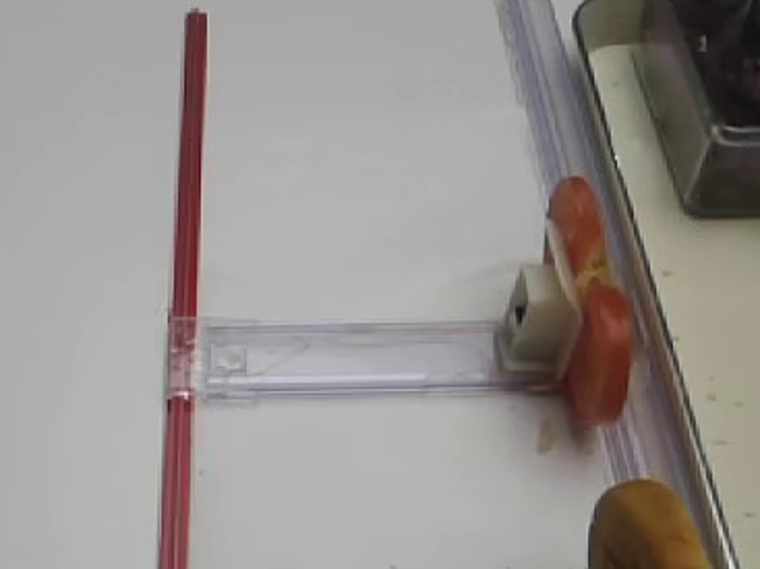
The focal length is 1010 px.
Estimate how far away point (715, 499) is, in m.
0.359
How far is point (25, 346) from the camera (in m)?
0.410
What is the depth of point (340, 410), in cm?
39.0
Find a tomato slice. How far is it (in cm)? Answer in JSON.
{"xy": [595, 383], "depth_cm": 34.3}
